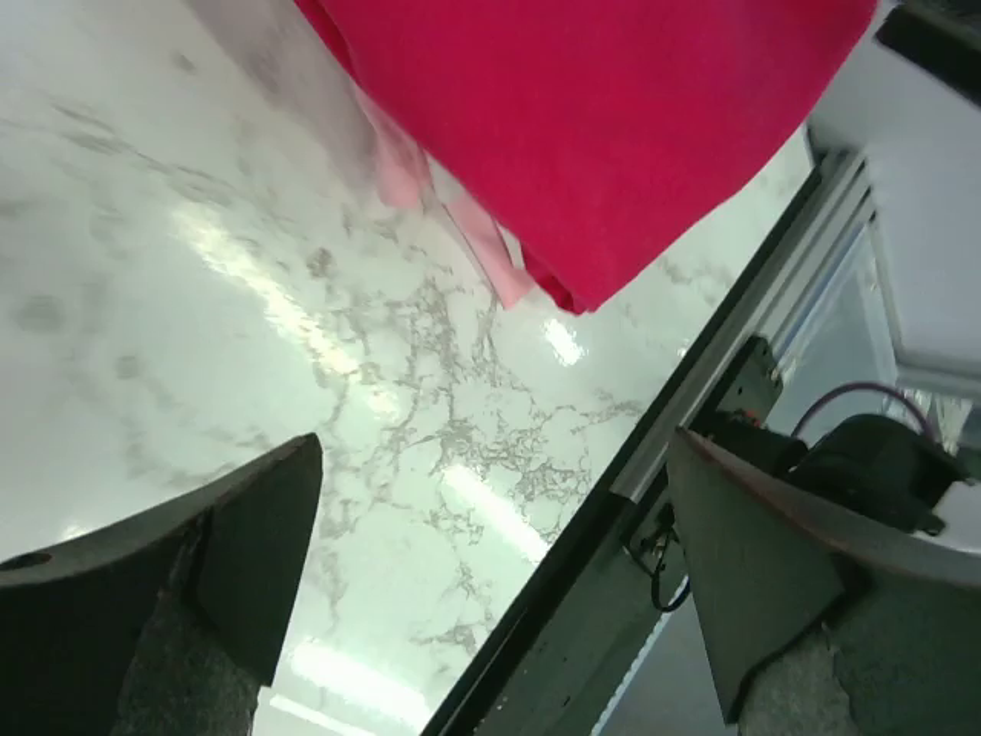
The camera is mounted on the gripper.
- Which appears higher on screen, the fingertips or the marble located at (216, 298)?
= the marble located at (216, 298)
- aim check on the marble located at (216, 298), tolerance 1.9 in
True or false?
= false
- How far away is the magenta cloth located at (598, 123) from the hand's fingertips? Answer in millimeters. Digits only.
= 151
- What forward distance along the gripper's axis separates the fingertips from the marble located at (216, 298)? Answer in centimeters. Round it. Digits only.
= 8
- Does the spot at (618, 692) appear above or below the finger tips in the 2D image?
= below
